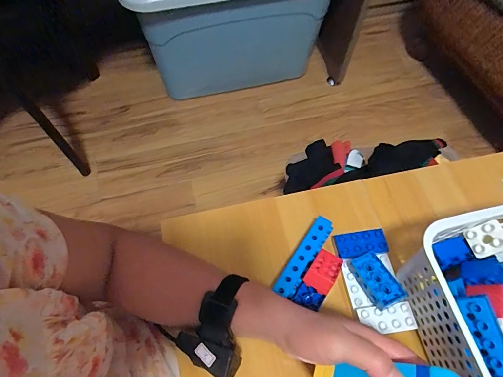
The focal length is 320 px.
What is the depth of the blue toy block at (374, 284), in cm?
38.3
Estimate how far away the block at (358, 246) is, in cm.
41.5
